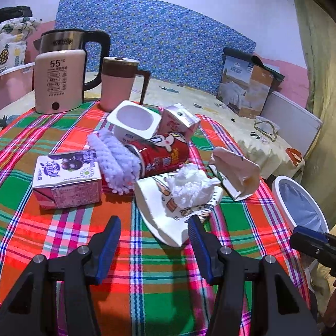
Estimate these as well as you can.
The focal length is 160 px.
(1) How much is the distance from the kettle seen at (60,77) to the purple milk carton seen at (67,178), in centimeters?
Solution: I get 29.0 cm.
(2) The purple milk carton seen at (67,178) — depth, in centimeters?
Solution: About 12.7 cm.
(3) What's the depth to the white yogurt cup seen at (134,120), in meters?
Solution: About 0.207 m.
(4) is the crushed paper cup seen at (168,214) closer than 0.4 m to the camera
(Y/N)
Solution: Y.
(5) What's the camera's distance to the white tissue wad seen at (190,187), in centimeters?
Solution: It's 14.0 cm away.
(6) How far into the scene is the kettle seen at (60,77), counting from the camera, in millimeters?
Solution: Somewhere near 255 mm.
